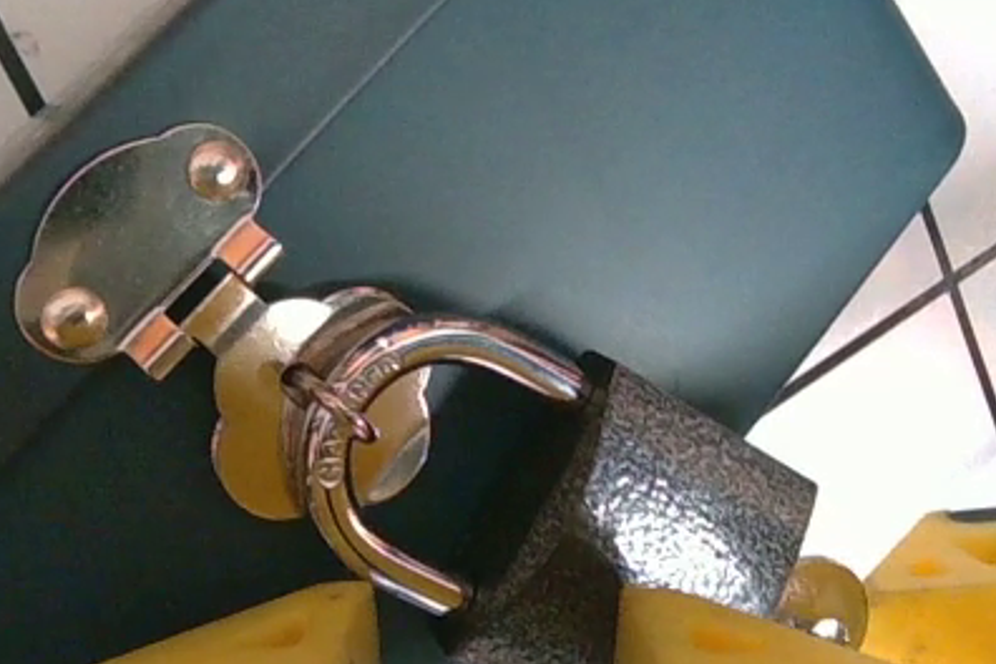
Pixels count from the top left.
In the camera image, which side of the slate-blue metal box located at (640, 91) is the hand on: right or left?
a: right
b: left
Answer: b: left
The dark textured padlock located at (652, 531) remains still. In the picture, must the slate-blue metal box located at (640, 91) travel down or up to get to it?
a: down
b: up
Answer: a: down
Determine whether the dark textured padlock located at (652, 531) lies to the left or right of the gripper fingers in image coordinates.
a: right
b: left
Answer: a: right
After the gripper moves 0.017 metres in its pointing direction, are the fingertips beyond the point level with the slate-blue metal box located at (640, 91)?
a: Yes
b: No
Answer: b: No
